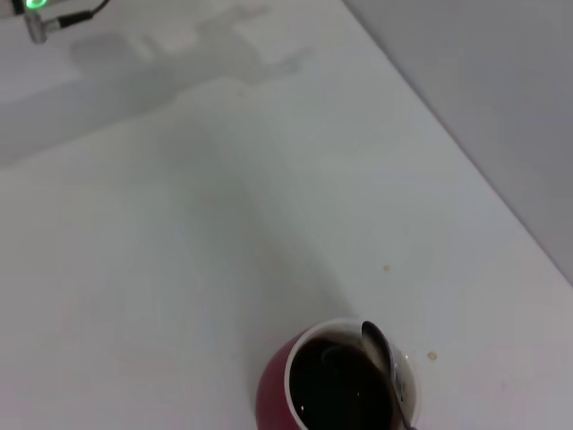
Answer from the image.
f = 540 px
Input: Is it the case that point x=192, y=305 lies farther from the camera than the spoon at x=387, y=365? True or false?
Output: true
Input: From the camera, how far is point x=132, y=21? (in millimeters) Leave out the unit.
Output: 529
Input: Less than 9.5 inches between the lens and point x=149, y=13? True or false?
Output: false
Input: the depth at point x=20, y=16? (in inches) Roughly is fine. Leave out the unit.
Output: 20
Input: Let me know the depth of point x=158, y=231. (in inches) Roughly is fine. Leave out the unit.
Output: 17
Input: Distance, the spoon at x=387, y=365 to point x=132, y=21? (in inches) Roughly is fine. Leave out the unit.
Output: 16
